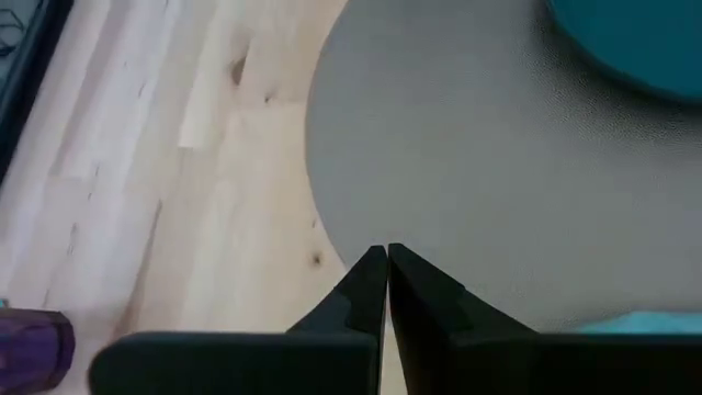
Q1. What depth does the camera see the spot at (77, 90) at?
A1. About 34.0 cm

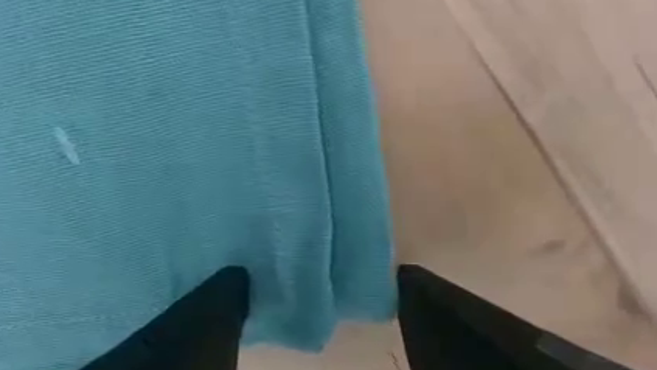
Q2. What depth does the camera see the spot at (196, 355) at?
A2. About 6.4 cm

